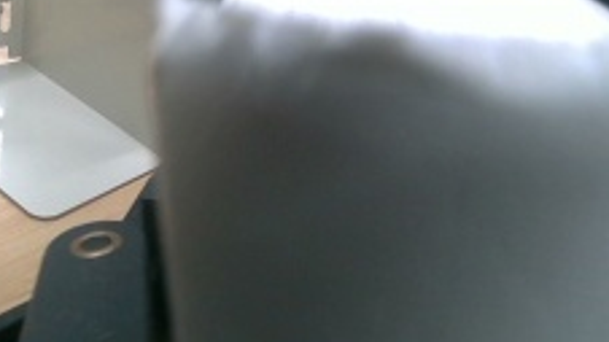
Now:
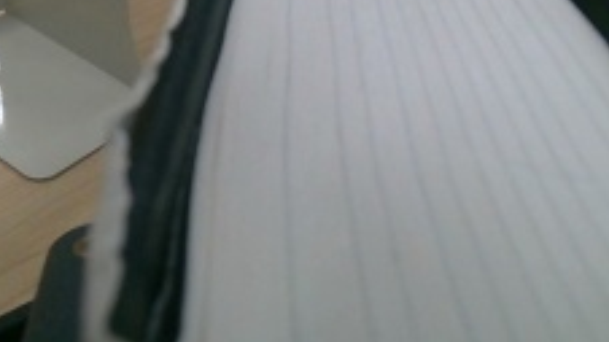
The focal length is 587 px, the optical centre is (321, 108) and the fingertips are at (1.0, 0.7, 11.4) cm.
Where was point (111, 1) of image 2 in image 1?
[131, 59]
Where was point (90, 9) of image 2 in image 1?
[108, 61]
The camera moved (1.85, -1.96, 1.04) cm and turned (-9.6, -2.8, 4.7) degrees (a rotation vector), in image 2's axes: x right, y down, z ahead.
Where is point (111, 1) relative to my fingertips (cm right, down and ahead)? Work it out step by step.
Match in image 1: (131, 59)
Lens distortion: small
Corrected for the turn = (131, 59) rotated by (9.6, 2.8, -4.7) degrees = (150, -26)
Shift in x = 150 - 111 = 39 px
Pixels from centre = 150 - 321 = -171 px
Depth = (focal length * move right - pixels from centre * move ahead) / shift = (587 * 1.85 - (-171) * 1.04) / 39 = (1085.95 - (-177.84)) / 39 = 1263.79 / 39 = 32.4 cm
Right of the camera = (x - centre x) * depth / focal length = (111 - 321) * 32.4 / 587 = -11.6 cm
Down from the camera = (y - centre y) * depth / focal length = (1 - 108) * 32.4 / 587 = -5.9 cm
From the fingertips = (right, down, depth) - fingertips = (-11.6, -5.9, 32.4) - (1.0, 0.7, 11.4) = (-12.6, -6.6, 21.0) cm
If I closed now, would that point be between the fingertips? no
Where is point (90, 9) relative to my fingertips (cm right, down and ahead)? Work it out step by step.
Match in image 1: (108, 61)
Lens distortion: small
Corrected for the turn = (108, 61) rotated by (9.6, 2.8, -4.7) degrees = (128, -22)
Shift in x = 128 - 90 = 38 px
Pixels from centre = 128 - 321 = -193 px
Depth = (focal length * move right - pixels from centre * move ahead) / shift = (587 * 1.85 - (-193) * 1.04) / 38 = (1085.95 - (-200.72)) / 38 = 1286.67 / 38 = 33.9 cm
Right of the camera = (x - centre x) * depth / focal length = (90 - 321) * 33.9 / 587 = -13.3 cm
Down from the camera = (y - centre y) * depth / focal length = (9 - 108) * 33.9 / 587 = -5.7 cm
From the fingertips = (right, down, depth) - fingertips = (-13.3, -5.7, 33.9) - (1.0, 0.7, 11.4) = (-14.3, -6.4, 22.5) cm
If I closed now, would that point be between the fingertips? no
